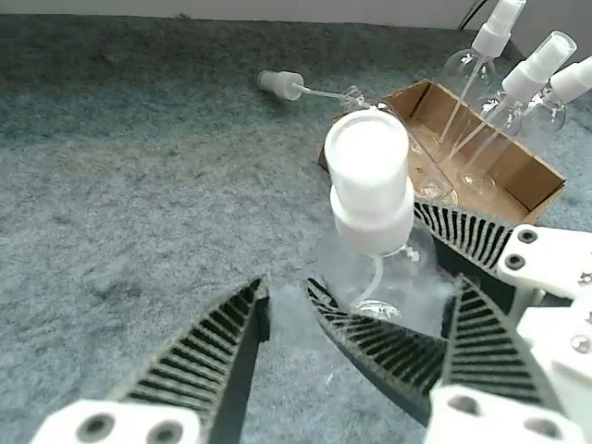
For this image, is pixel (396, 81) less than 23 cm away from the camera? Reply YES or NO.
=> NO
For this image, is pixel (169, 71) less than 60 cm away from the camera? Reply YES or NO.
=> YES
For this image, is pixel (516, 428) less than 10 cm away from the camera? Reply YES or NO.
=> YES
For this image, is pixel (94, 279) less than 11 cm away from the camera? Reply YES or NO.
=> NO
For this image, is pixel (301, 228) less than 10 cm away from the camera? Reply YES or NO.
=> NO
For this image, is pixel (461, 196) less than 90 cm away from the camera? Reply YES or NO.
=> YES
